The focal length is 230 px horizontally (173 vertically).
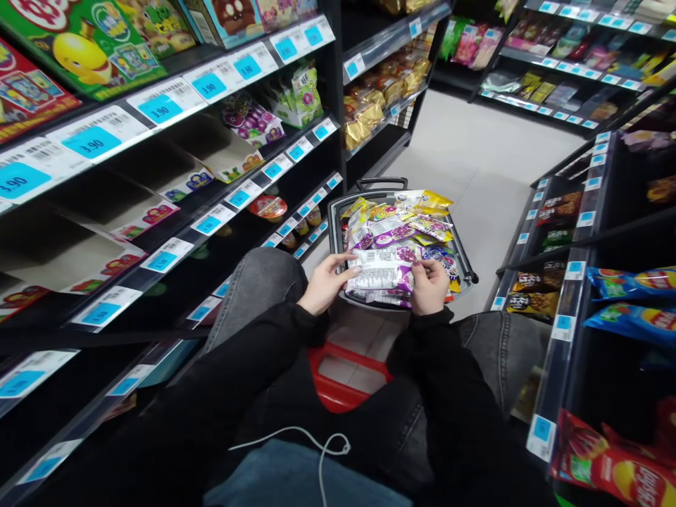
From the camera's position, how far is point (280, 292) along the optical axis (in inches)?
15.75

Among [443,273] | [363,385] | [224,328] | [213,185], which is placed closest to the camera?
[443,273]

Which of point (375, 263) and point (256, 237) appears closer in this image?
point (375, 263)

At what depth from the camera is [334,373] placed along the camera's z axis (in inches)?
32.11

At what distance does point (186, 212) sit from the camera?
46.4cm

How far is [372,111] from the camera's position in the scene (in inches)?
27.13

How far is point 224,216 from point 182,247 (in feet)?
0.346

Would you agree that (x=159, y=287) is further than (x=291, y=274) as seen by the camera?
Yes

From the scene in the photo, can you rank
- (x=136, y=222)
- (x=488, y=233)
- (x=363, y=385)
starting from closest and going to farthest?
(x=136, y=222), (x=363, y=385), (x=488, y=233)

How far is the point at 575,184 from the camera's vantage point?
40.93 inches

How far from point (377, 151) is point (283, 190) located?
0.918 m

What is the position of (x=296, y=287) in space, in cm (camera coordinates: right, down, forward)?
(-7.5, 8.2, 43.4)

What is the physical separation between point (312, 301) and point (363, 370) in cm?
71.2

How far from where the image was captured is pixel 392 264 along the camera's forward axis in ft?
1.108

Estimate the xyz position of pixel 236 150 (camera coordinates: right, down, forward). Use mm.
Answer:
(-223, -305, 540)

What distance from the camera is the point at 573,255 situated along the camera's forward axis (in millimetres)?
592

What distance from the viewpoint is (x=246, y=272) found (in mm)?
407

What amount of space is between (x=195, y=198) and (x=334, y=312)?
0.711m

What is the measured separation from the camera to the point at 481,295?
3.126 ft

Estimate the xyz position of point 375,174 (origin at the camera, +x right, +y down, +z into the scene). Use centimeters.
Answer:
(19.1, -52.8, 111.7)

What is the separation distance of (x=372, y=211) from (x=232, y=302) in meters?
0.493

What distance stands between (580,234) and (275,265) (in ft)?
2.916
